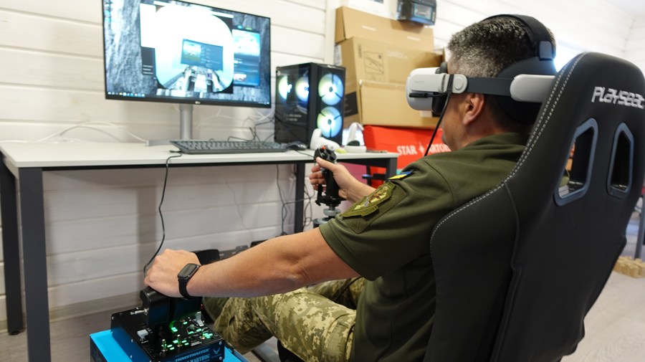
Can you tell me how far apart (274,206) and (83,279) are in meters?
1.05

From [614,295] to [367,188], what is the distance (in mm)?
2011

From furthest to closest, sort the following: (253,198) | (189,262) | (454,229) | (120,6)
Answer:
(253,198) > (120,6) > (189,262) > (454,229)

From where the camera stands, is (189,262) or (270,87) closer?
(189,262)

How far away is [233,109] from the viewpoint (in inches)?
90.8

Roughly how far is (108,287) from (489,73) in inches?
78.2

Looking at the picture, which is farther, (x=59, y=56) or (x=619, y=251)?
(x=59, y=56)

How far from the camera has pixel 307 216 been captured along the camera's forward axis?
2.74 metres

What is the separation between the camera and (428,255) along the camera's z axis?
0.75 metres

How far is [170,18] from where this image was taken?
5.76 feet

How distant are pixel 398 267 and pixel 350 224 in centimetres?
11

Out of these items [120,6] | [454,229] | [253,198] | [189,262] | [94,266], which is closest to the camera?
[454,229]

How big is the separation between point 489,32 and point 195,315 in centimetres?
98

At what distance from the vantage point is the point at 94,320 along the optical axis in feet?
6.43

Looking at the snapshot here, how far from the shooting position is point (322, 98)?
207cm

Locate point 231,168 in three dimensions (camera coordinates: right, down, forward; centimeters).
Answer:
(-50, -7, 236)

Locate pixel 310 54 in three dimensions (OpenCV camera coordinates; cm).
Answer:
(-7, -75, 256)

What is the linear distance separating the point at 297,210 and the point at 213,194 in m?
0.54

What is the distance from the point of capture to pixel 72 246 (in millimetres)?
1959

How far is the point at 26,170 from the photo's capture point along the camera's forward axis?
3.73ft

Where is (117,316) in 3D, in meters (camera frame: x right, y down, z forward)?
(-0.54, 0.36, 1.13)

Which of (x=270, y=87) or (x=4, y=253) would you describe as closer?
(x=4, y=253)

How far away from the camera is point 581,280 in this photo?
717 millimetres
